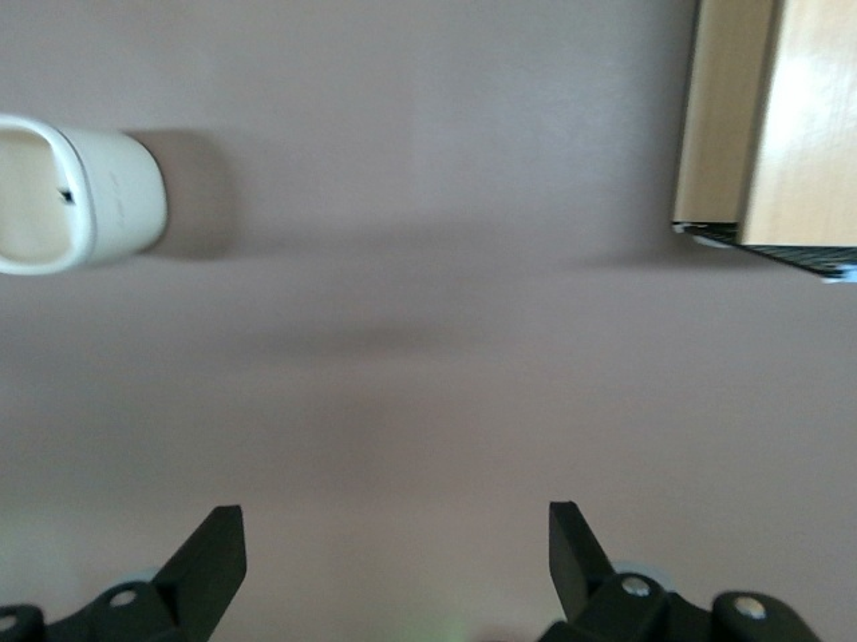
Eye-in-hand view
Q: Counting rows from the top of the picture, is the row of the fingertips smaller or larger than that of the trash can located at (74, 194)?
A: larger
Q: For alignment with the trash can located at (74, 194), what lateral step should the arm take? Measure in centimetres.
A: 29.0 centimetres to the left
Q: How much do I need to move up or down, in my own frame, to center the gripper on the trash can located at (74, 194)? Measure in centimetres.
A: 12.3 centimetres up
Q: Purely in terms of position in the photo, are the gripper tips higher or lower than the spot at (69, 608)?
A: higher
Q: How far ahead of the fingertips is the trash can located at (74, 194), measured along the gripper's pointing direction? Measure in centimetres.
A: 28.4 centimetres
